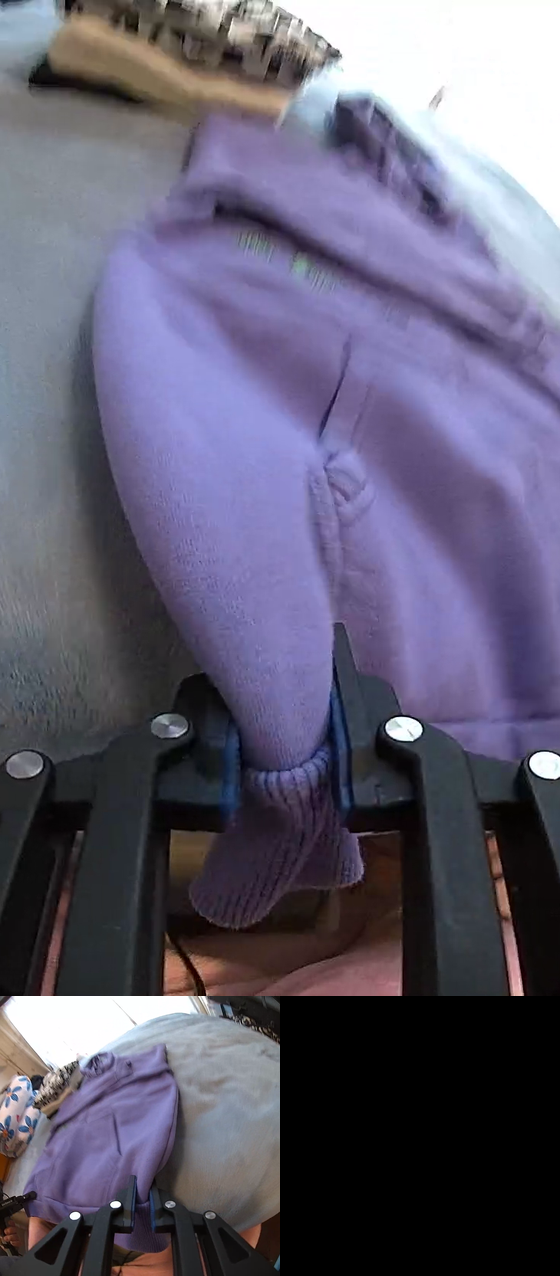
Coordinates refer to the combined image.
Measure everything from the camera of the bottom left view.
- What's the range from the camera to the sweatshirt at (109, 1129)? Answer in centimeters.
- 25.2 cm.
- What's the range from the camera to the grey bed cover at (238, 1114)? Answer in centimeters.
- 15.7 cm.
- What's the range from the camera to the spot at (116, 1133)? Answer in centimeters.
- 23.9 cm.
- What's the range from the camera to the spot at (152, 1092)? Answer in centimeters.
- 26.2 cm.
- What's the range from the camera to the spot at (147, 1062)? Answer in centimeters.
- 36.7 cm.
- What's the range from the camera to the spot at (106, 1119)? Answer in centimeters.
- 27.5 cm.
